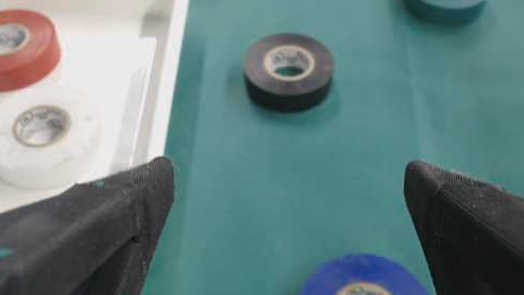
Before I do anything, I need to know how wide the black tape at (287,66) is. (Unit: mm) about 63 millimeters
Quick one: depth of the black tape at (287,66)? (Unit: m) about 0.512 meters
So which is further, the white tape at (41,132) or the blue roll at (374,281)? the white tape
